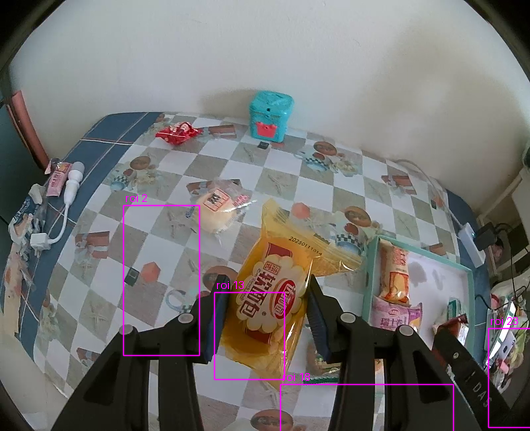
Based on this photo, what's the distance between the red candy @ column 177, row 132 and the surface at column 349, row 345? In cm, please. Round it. Around 42 cm.
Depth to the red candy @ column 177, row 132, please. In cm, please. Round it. Around 35 cm.
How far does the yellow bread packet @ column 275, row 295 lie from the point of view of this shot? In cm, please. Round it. Around 9 cm.
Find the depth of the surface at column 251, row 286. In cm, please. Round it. Around 10 cm.
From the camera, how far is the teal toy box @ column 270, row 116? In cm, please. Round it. Around 34 cm.
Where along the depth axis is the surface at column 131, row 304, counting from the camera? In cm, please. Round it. Around 22 cm.
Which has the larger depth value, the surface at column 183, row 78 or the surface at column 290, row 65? The surface at column 183, row 78.
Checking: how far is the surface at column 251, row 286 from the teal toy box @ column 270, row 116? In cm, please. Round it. Around 34 cm.
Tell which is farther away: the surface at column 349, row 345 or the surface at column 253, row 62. The surface at column 253, row 62.
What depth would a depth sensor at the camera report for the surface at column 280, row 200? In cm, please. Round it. Around 32 cm.
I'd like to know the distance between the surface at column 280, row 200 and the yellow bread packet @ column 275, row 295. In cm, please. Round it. Around 25 cm.
